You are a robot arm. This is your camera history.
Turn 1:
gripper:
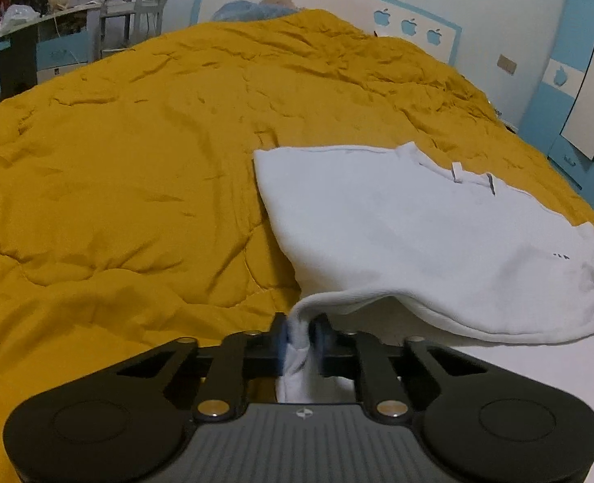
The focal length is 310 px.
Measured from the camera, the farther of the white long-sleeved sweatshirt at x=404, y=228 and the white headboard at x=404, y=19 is the white headboard.
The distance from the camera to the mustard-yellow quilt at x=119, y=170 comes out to 240 mm.
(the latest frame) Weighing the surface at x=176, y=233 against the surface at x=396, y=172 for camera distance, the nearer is the surface at x=176, y=233.
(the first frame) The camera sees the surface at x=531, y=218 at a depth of 351 mm.
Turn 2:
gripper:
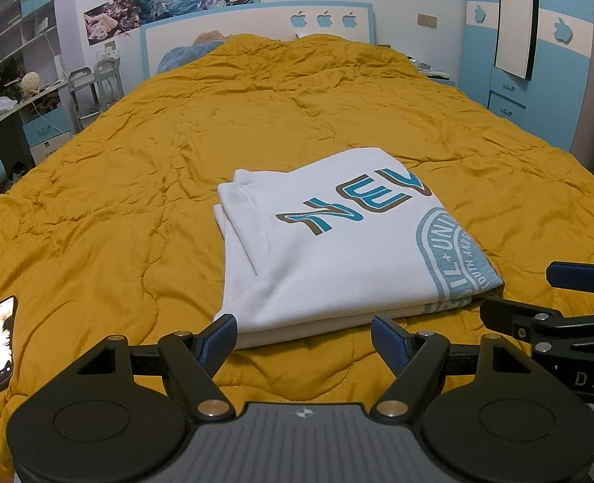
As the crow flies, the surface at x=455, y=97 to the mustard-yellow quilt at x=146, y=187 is 1077 mm.
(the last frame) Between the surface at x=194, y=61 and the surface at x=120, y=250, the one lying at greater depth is the surface at x=194, y=61.
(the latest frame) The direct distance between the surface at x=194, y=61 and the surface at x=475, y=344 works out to 1645 mm.
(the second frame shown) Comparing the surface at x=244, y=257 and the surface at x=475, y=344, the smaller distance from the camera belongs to the surface at x=475, y=344.
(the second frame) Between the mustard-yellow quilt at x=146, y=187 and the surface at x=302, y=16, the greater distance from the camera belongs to the surface at x=302, y=16.
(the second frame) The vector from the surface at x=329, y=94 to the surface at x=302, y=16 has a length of 1287 mm.
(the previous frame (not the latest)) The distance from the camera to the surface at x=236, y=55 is 803 mm.
